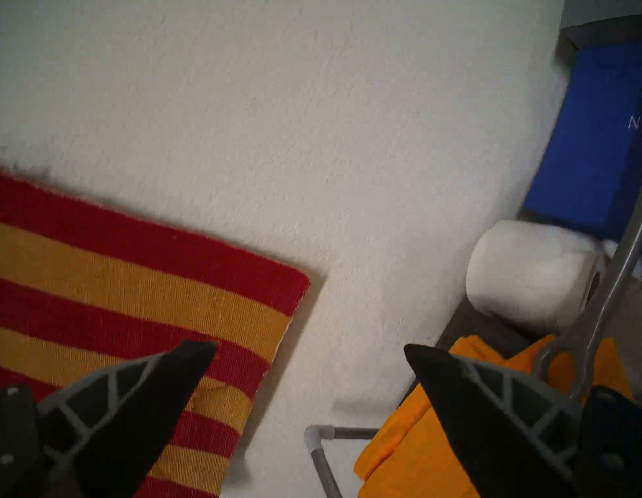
**Question:** Camera-to-surface at column 45, row 361 range (centimeters)? A rough figure will do.
**Answer:** 25 centimeters

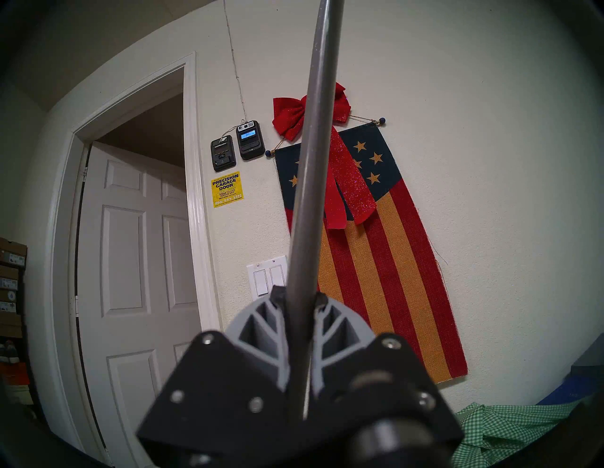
**Question:** Camera-to-surface at column 467, row 65 range (centimeters)? A rough figure will do.
**Answer:** 20 centimeters

